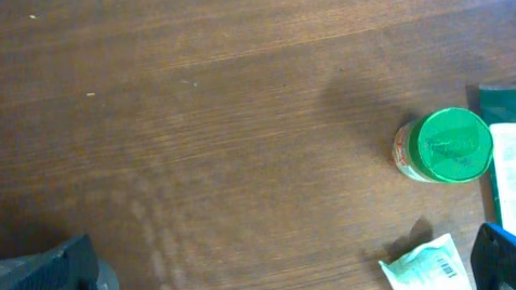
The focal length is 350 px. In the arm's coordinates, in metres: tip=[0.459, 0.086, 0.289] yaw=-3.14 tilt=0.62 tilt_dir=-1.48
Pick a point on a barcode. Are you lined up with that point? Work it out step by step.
Barcode: at (449, 271)
Spot straight below the gripper: (291, 203)
Error right in the picture ≈ 0.154 m
Error up in the picture ≈ -0.061 m
Picture right, in the arm's axes = (cos(yaw), sin(yaw)) = (cos(-3.14), sin(-3.14)) = (-1.000, -0.002)
Picture up, in the arm's axes = (-sin(yaw), cos(yaw)) = (0.002, -1.000)
Move = error right × picture right + error up × picture up = 0.154 × (-1.000, -0.002) + (-0.061) × (0.002, -1.000) = (-0.154, 0.061) m
New position = tip + move = (0.459, 0.086) + (-0.154, 0.061) = (0.305, 0.147) m
Length of the move = √((-0.154)² + 0.061²) = 0.166 m
Lined up (within 0.02 m)? 0.166 ≥ 0.02, so no
